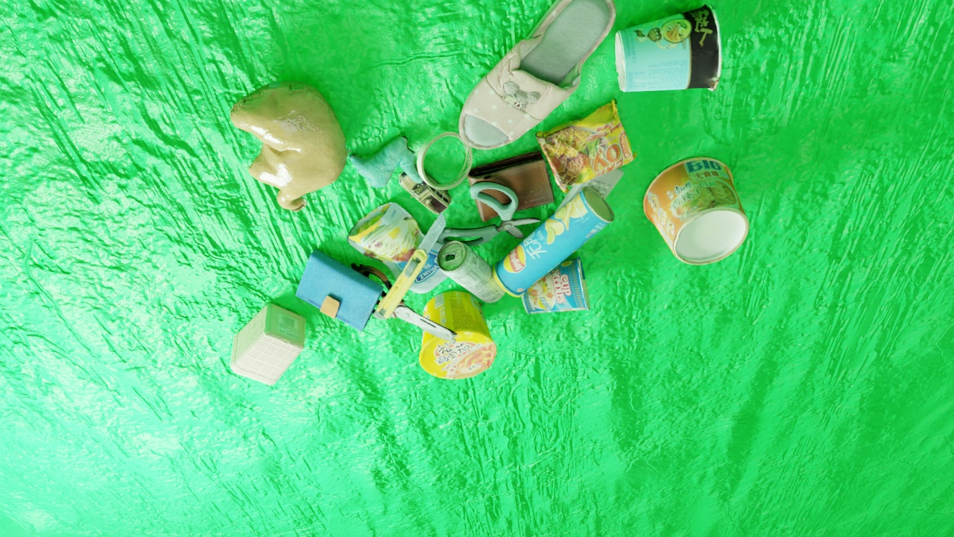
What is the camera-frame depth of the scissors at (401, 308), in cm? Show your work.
Opposite edges: (354, 263), (448, 341)
Physical size across the line of sight ≈ 20.4 cm
Size in the image = √((448 - 354)² + (341 - 263)²) = 122 px
Focal length ≈ 680 px
Distance from the camera = focal length · physical size / size in the image = 680 · 20.4 / 122 = 113.7 cm
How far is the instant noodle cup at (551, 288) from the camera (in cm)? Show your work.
Opposite edges: (522, 297), (588, 297)
Physical size across the line of sight ≈ 11.6 cm
Size in the image = 588 - 522 = 66 px
Distance from the camera = focal length · physical size / size in the image = 680 · 11.6 / 66 = 119.5 cm
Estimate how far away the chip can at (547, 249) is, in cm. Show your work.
Opposite edges: (500, 284), (604, 200)
Physical size across the line of sight ≈ 21.6 cm
Size in the image = √((604 - 500)² + (284 - 200)²) = 134 px
Distance from the camera = focal length · physical size / size in the image = 680 · 21.6 / 134 = 109.6 cm
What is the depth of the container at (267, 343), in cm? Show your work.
Opposite edges: (293, 312), (241, 375)
Physical size across the line of sight ≈ 14.5 cm
Size in the image = √((293 - 241)² + (375 - 312)²) = 82 px
Distance from the camera = focal length · physical size / size in the image = 680 · 14.5 / 82 = 120.2 cm
